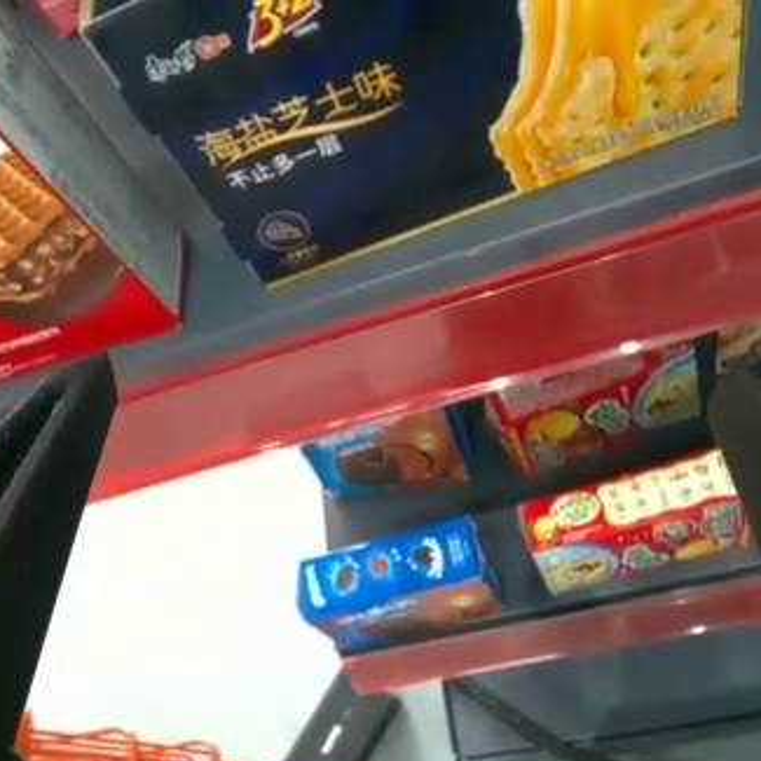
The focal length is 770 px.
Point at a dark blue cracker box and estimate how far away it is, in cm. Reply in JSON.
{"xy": [401, 586], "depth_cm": 52.1}
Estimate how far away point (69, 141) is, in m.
0.229
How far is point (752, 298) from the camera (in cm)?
23.6
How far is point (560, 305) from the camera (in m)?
0.236
